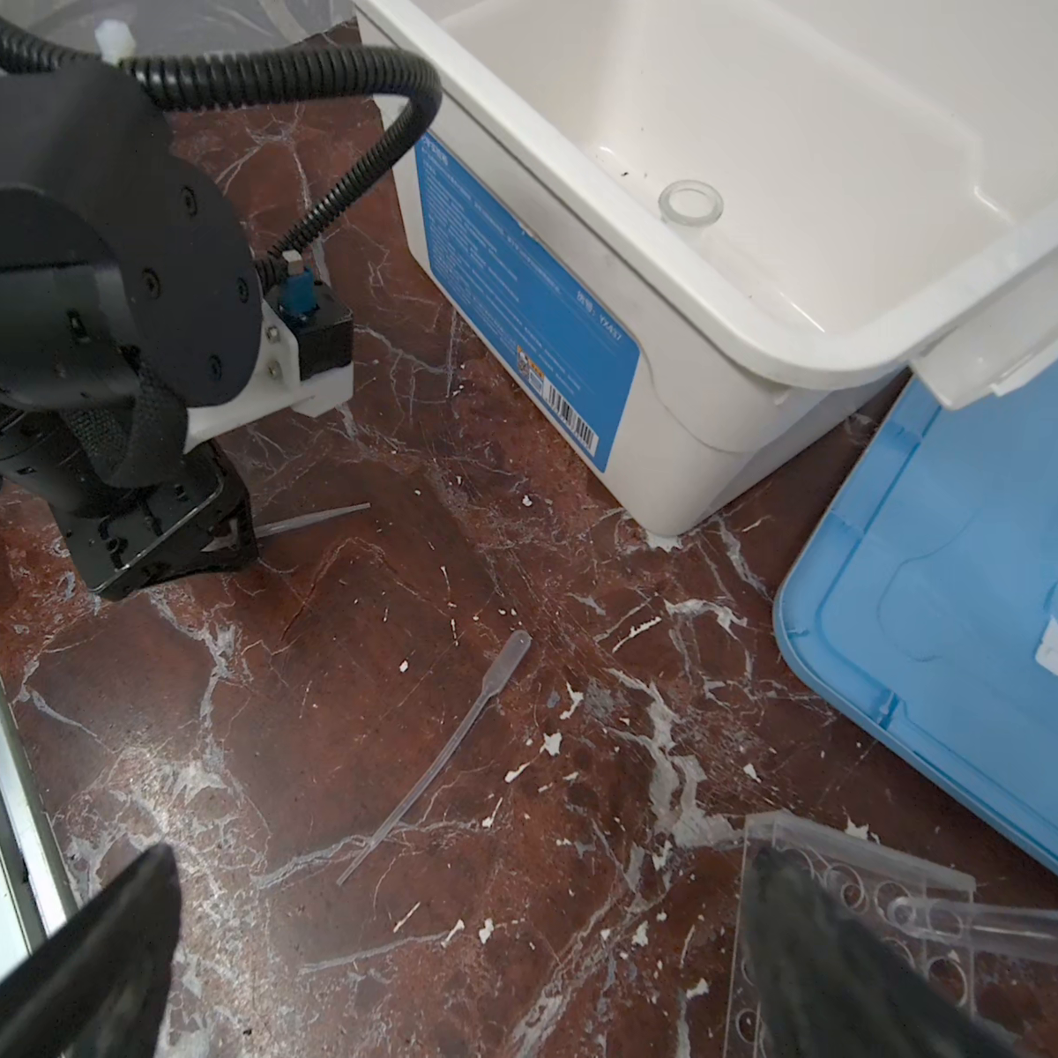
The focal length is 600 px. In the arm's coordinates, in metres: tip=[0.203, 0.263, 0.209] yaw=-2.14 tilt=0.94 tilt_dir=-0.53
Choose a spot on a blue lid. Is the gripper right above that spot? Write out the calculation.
Blue lid: at (1048, 604)
Spot straight below the gripper: (467, 864)
Offset right in the image ≈ 0.302 m
Offset up in the image ≈ 0.110 m
Image right, in the arm's axes = (cos(yaw), sin(yaw)) = (cos(-2.14), sin(-2.14)) = (-0.539, -0.842)
Image up, in the arm's axes = (-sin(yaw), cos(yaw)) = (0.842, -0.539)
Move = offset right × image right + offset up × image up = 0.302 × (-0.539, -0.842) + 0.110 × (0.842, -0.539) = (-0.070, -0.314) m
New position = tip + move = (0.203, 0.263) + (-0.070, -0.314) = (0.133, -0.051) m
Distance to move = √((-0.070)² + (-0.314)²) = 0.322 m
Lined up (within 0.02 m)? 0.322 ≥ 0.02, so no
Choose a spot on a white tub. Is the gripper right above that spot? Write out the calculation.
White tub: at (912, 141)
Spot straight below the gripper: (467, 864)
Offset right in the image ≈ 0.235 m
Offset up in the image ≈ 0.307 m
Image right, in the arm's axes = (cos(yaw), sin(yaw)) = (cos(-2.14), sin(-2.14)) = (-0.539, -0.842)
Image up, in the arm's axes = (-sin(yaw), cos(yaw)) = (0.842, -0.539)
Move = offset right × image right + offset up × image up = 0.235 × (-0.539, -0.842) + 0.307 × (0.842, -0.539) = (0.132, -0.363) m
New position = tip + move = (0.203, 0.263) + (0.132, -0.363) = (0.335, -0.100) m
Distance to move = √(0.132² + (-0.363)²) = 0.386 m
Lined up (within 0.02 m)? 0.386 ≥ 0.02, so no
